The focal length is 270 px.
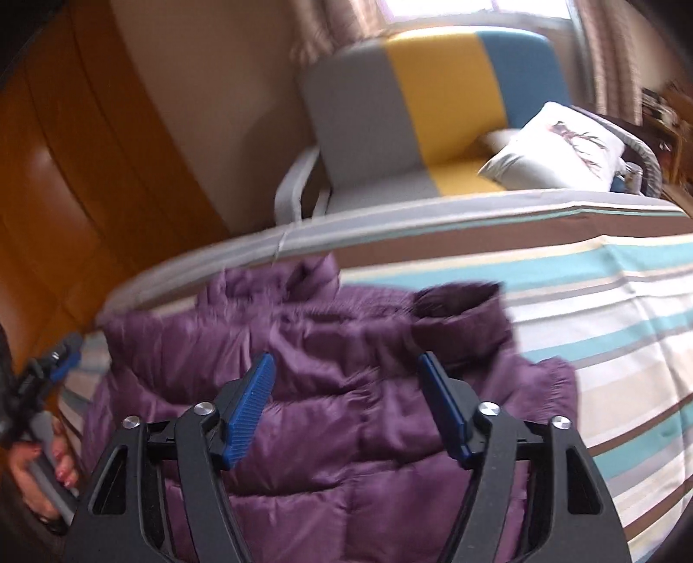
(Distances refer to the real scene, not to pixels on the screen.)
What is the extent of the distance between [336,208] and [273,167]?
687 mm

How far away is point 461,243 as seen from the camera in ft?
0.948

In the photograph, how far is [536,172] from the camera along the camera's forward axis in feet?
1.504

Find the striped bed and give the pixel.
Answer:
(607, 346)

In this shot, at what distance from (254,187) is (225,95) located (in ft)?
1.917

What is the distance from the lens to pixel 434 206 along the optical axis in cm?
35.2

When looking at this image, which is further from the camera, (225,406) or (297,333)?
(297,333)

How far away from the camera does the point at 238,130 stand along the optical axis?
116.2cm

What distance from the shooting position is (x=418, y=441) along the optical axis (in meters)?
0.133

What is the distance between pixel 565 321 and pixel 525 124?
996mm

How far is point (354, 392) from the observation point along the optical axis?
0.170m

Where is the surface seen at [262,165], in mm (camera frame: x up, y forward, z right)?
(677, 1308, -464)

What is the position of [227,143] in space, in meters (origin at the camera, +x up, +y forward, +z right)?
(0.806, 1.216, -0.664)

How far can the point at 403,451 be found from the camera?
13.3cm

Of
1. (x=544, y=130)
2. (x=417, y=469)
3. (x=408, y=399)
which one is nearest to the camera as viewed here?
(x=417, y=469)

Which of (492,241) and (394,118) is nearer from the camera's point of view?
(492,241)

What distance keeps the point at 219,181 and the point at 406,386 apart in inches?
64.36

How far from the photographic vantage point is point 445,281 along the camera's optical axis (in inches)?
10.27

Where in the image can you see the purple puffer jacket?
[328, 415]
